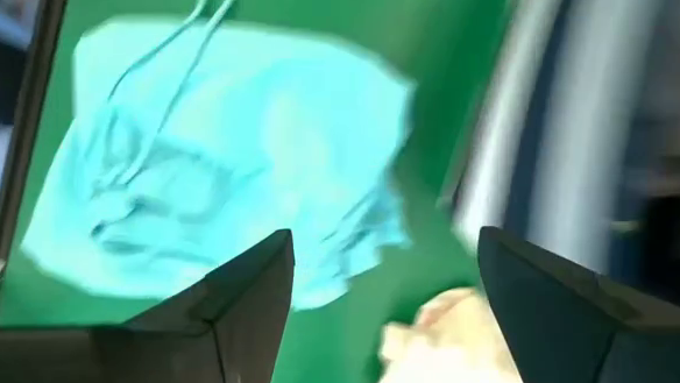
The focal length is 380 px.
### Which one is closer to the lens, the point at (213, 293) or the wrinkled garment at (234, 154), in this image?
The point at (213, 293)

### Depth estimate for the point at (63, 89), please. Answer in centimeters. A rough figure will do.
About 35cm

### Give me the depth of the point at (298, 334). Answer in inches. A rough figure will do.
About 15in

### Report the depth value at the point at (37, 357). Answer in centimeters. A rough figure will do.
About 4cm

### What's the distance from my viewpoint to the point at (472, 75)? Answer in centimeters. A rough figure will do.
About 36cm

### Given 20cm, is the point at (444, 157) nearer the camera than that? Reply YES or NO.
NO

